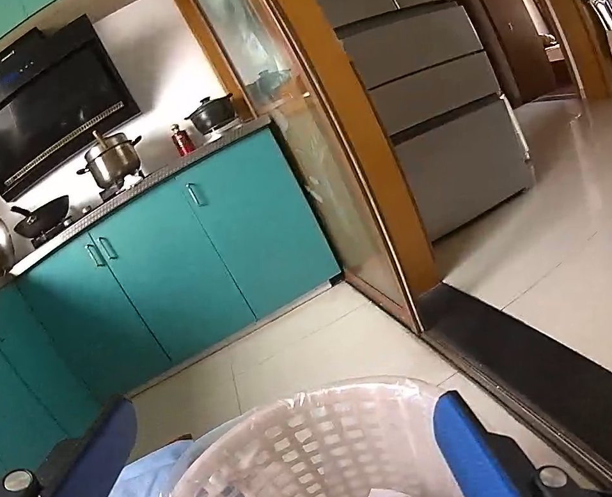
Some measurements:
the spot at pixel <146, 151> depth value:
185 centimeters.
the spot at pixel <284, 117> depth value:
138 centimeters.
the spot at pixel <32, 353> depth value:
122 centimeters.
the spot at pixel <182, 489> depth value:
29 centimeters.
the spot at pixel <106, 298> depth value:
147 centimeters.
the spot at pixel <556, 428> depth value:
62 centimeters.
